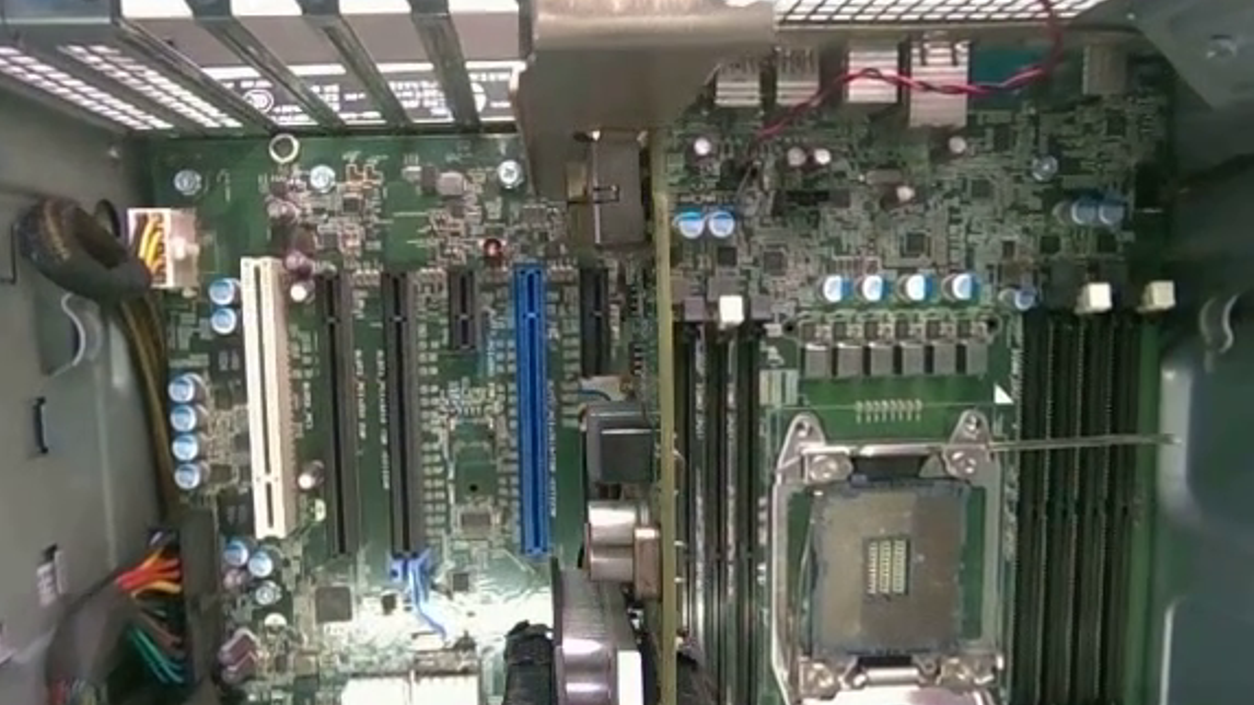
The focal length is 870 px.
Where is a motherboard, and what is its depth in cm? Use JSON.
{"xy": [913, 307], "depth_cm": 27.6}
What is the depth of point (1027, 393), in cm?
27.6
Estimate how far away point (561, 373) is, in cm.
27.4
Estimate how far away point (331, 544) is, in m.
0.27
